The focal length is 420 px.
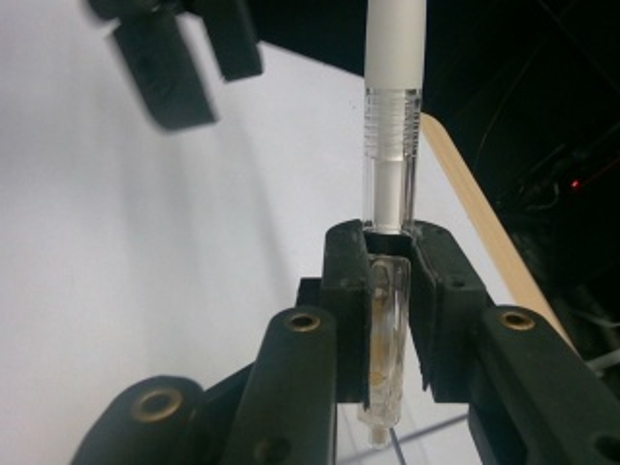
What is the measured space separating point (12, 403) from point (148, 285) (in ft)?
0.240

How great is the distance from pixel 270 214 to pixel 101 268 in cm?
11.3

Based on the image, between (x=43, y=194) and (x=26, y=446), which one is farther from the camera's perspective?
(x=43, y=194)

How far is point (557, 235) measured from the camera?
141.7cm

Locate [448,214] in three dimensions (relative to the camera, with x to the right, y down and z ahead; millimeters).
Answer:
(141, -19, 417)

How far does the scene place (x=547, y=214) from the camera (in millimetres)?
1417

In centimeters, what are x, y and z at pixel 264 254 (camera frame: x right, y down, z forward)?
(-2.8, 1.4, 27.5)

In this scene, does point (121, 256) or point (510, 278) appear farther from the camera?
point (510, 278)

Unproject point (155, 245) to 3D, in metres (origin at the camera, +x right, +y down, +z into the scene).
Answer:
(-0.085, 0.007, 0.243)

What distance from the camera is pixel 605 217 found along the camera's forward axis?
128.4 centimetres

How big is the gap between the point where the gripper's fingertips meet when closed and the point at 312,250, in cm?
18.6

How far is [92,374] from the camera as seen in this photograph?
0.192m

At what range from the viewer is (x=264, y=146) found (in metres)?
0.337

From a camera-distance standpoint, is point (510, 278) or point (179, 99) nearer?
point (179, 99)

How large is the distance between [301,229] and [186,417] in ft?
0.820

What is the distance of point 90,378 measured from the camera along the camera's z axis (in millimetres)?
191

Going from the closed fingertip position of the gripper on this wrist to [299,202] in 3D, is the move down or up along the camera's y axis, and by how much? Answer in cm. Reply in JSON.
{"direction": "up", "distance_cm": 2.9}

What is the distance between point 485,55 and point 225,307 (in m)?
1.391

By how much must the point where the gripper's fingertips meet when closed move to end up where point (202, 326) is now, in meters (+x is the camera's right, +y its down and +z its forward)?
(-0.075, 0.043, 0.117)

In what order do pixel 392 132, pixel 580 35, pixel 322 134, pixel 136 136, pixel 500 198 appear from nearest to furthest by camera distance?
1. pixel 392 132
2. pixel 136 136
3. pixel 322 134
4. pixel 580 35
5. pixel 500 198

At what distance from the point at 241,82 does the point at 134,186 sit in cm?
15.9

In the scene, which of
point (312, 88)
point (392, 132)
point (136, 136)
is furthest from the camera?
point (312, 88)

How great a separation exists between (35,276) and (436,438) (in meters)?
0.236

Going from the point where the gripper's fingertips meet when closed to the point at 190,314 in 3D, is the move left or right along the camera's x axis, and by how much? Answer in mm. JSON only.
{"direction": "left", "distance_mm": 81}

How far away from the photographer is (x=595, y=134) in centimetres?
122.4

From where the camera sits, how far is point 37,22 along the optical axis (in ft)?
0.978

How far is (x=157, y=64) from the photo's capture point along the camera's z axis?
0.466 feet
